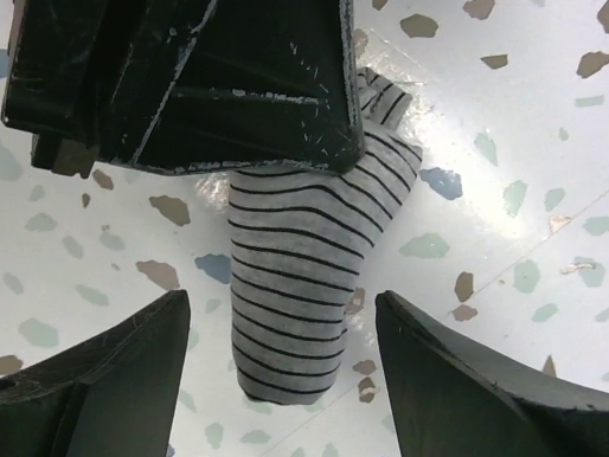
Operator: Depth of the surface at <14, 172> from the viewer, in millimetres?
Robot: Its depth is about 195 mm.
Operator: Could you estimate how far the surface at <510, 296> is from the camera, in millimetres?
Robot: I'd say 207 mm.
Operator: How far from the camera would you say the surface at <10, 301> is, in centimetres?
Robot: The camera is 21.0 cm from the surface at <10, 301>.
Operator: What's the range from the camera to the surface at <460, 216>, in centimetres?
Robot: It's 19.8 cm away.
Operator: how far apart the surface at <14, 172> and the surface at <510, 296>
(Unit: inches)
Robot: 8.7 in
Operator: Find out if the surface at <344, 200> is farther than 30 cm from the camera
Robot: No.
